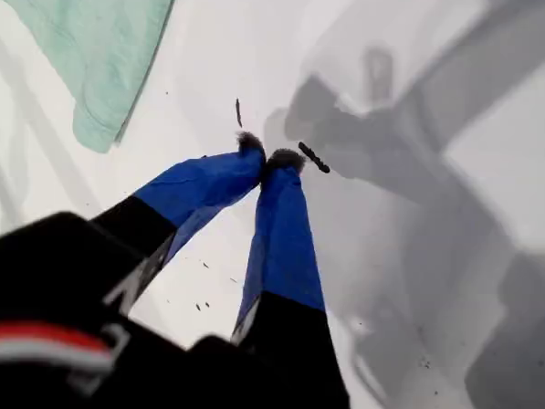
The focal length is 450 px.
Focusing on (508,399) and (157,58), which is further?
(157,58)

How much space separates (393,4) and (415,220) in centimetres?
6.6

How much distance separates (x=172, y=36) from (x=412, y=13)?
4.49 inches

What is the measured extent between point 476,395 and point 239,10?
0.521 feet

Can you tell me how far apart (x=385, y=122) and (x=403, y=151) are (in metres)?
0.011

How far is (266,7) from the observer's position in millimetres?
160

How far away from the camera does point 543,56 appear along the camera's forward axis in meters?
0.110

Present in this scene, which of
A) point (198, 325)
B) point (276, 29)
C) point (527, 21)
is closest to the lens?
point (527, 21)

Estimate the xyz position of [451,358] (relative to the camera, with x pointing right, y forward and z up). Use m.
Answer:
(0.060, 0.152, -0.052)

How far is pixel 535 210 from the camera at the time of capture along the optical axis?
0.398ft

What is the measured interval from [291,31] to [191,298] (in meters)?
0.162

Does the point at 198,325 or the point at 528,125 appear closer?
the point at 528,125

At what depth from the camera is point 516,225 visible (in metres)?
0.126

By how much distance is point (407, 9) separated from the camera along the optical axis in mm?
127

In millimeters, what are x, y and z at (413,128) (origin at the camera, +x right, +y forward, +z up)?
(43, 137, 23)

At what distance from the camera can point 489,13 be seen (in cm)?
11.5

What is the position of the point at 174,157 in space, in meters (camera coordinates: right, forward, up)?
(-0.049, 0.224, 0.024)

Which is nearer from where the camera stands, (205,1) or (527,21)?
(527,21)

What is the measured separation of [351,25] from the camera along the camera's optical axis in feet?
0.459

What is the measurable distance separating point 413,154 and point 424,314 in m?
0.056

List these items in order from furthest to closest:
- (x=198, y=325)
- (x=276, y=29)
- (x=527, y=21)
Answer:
(x=198, y=325), (x=276, y=29), (x=527, y=21)

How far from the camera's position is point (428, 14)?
4.89 inches

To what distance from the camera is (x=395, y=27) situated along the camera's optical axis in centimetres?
13.1
